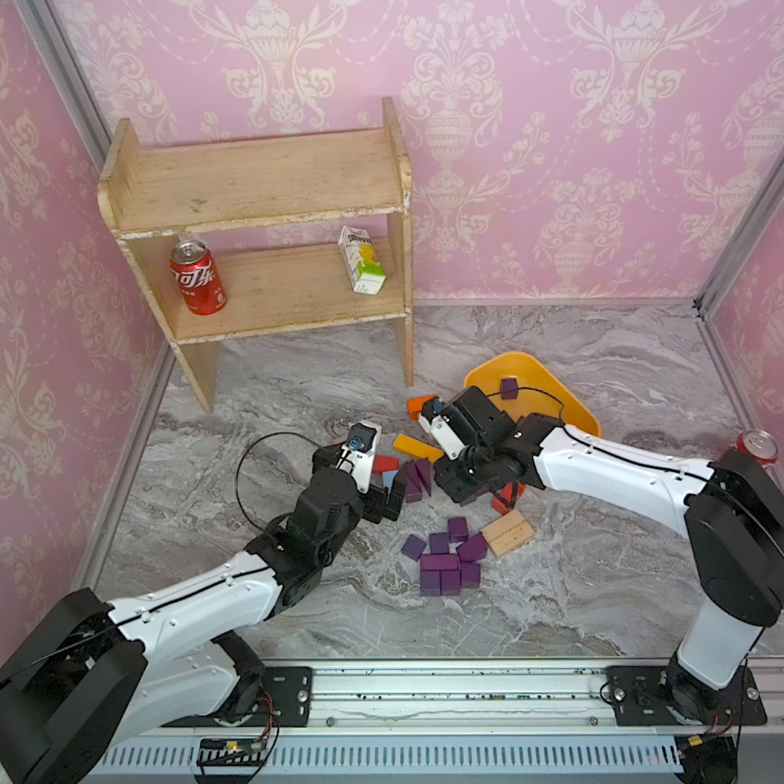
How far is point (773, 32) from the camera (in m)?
0.826
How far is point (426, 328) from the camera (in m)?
1.192
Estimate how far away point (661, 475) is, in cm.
51.9
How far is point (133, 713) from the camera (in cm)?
49.2
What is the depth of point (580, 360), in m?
1.137
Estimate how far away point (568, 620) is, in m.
0.815
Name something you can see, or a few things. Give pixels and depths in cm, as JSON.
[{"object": "purple brick cluster bottom", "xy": [449, 566], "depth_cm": 85.6}, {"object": "aluminium front rail frame", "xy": [371, 724], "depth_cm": 74.1}, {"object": "green white juice carton", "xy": [361, 258], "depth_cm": 92.4}, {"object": "natural wood plank brick", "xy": [504, 535], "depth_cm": 88.3}, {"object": "red cola can on shelf", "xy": [193, 270], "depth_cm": 84.0}, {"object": "wooden two-tier shelf", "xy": [270, 290], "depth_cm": 95.9}]
